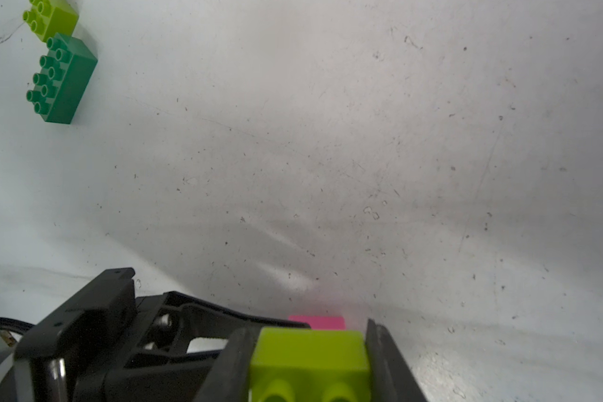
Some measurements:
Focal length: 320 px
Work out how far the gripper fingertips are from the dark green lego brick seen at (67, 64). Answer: 28.4 centimetres
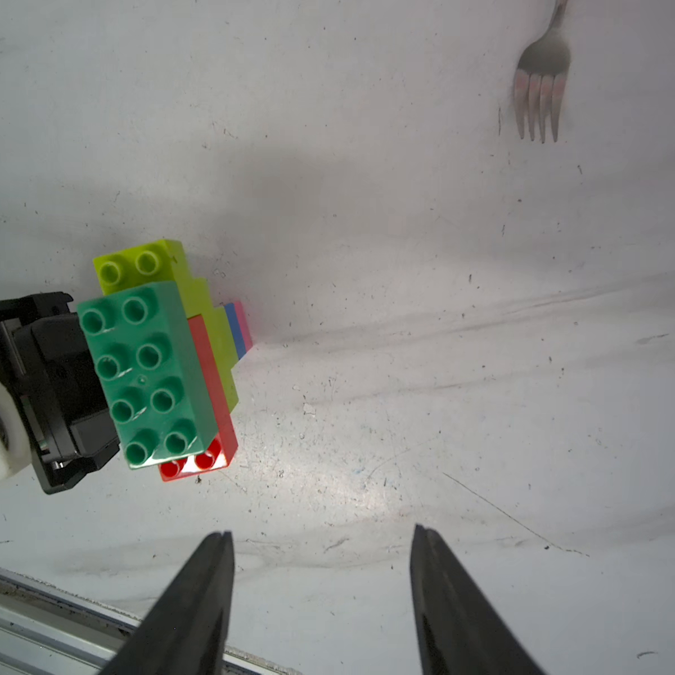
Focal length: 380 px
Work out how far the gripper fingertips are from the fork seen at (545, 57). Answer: 26.5 centimetres
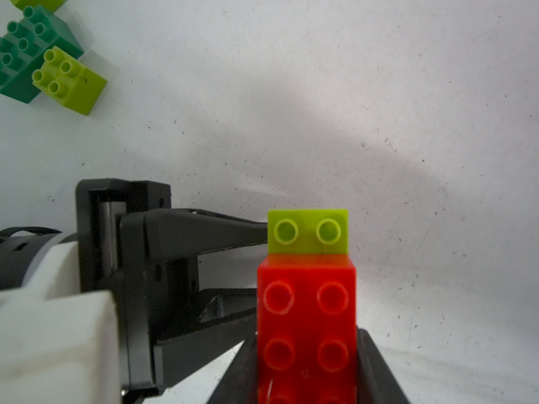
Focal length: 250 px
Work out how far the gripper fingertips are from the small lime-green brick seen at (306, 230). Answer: 4.1 centimetres
